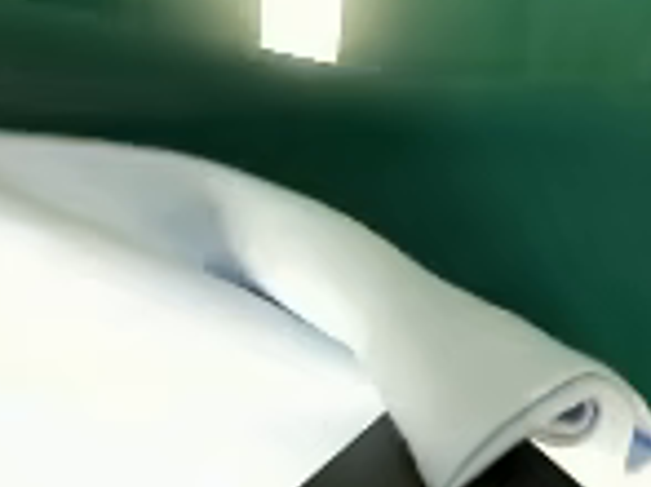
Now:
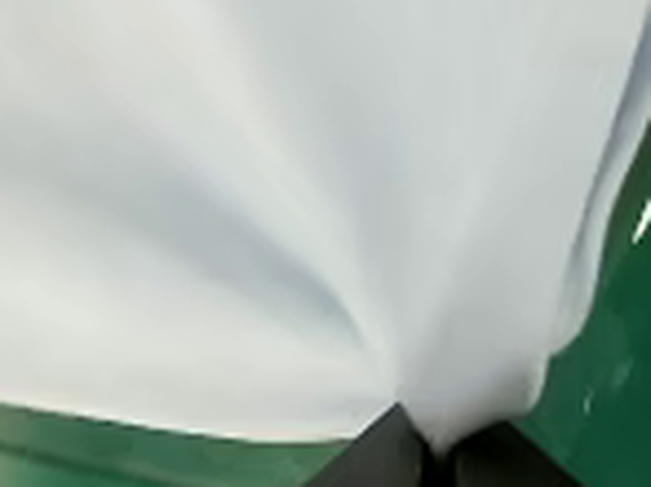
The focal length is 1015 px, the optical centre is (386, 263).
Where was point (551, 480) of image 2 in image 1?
on the gripper
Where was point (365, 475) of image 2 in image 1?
on the gripper
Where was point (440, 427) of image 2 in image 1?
on the gripper
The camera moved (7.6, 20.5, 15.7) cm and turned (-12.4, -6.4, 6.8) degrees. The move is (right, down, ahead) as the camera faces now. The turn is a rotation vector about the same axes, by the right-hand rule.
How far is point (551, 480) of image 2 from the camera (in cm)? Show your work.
Same point in image 1: it moves with the camera, so can't triangulate
Depth by eye ~ 12.9 cm
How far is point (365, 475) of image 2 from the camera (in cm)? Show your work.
Same point in image 1: it moves with the camera, so can't triangulate
Depth by eye ~ 13.1 cm
